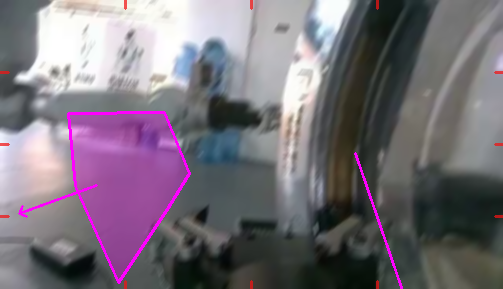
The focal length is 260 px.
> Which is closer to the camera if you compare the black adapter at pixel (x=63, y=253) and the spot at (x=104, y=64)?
The black adapter at pixel (x=63, y=253)
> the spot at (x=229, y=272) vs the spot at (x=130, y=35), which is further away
The spot at (x=130, y=35)
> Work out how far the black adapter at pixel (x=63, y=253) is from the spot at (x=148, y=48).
1.69 m
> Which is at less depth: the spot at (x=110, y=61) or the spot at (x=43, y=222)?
The spot at (x=43, y=222)
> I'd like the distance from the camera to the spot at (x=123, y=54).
1.92 m
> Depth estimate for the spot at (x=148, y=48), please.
1.98 m
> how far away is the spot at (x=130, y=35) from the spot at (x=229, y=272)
2.20 m
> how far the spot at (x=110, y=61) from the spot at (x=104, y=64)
0.04 m
